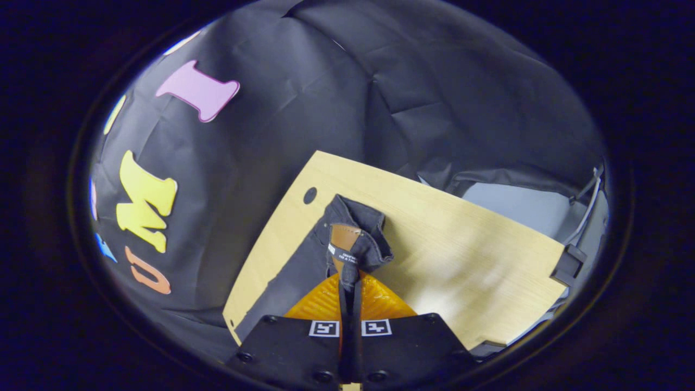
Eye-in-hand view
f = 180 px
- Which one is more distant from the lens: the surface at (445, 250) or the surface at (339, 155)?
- The surface at (339, 155)
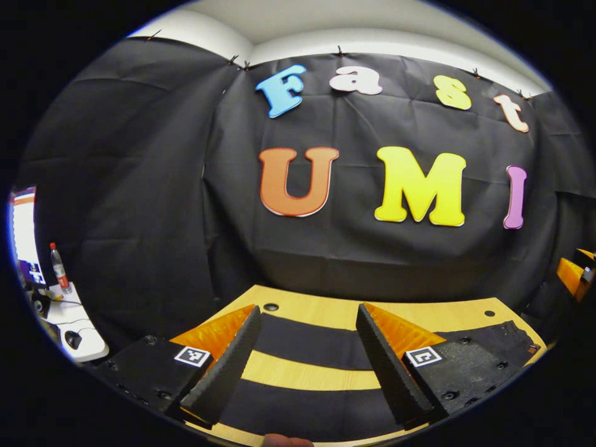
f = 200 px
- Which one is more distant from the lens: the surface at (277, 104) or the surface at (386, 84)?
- The surface at (277, 104)
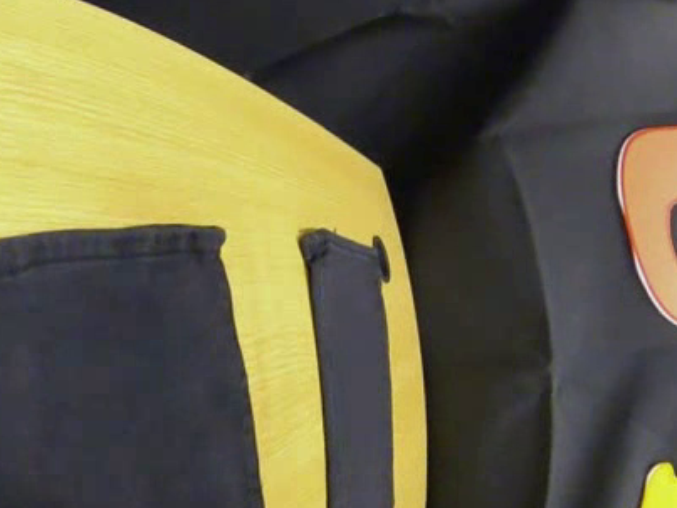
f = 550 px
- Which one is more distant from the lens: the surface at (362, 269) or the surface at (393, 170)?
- The surface at (393, 170)
